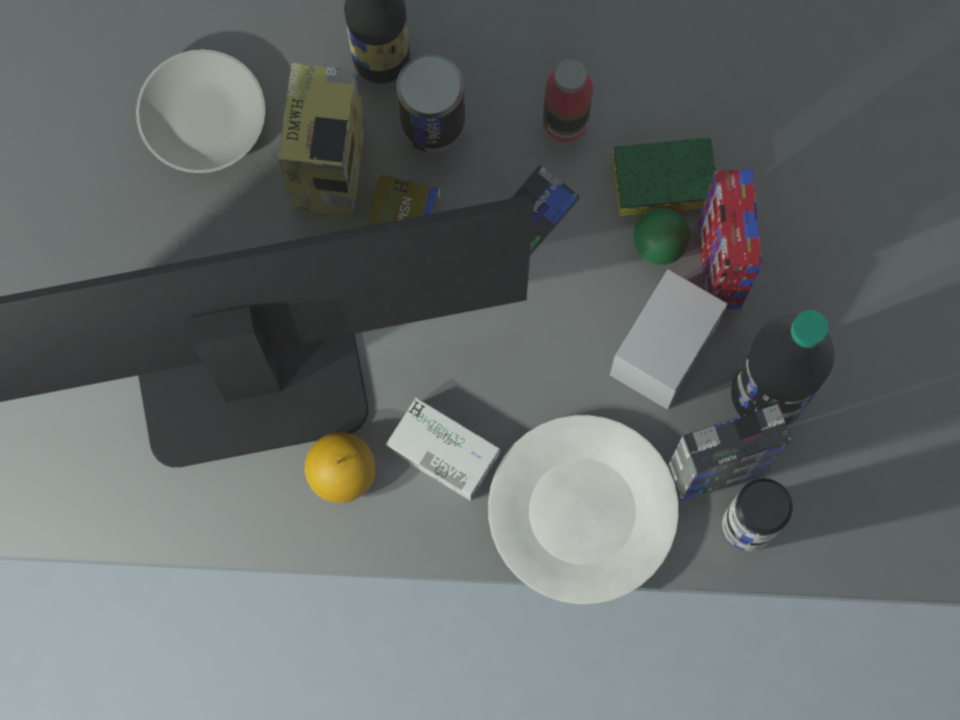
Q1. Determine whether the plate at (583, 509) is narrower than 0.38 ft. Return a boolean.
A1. false

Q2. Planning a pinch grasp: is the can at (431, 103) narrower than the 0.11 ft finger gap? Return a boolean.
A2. false

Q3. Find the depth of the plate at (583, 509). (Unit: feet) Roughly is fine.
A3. 7

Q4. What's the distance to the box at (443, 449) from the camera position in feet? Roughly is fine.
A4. 7

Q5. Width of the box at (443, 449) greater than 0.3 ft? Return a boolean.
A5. false

